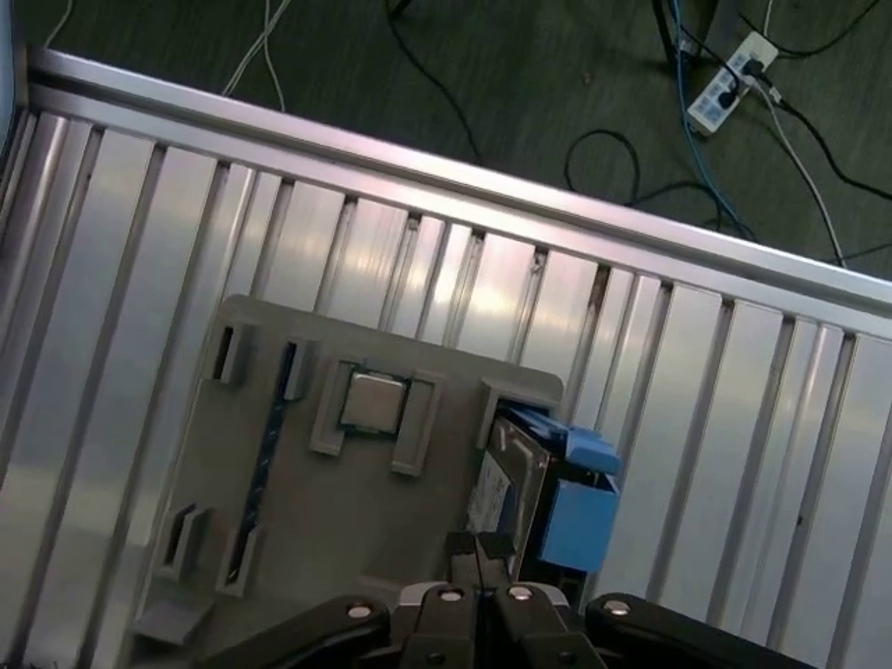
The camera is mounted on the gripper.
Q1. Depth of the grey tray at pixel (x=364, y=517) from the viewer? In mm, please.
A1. 321mm

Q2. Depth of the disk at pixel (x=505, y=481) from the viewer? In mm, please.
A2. 228mm

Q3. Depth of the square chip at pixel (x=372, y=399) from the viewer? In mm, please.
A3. 315mm

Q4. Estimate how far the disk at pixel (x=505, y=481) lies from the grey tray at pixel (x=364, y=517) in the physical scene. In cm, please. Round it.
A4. 13cm

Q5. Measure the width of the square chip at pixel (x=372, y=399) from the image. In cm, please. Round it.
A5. 3cm

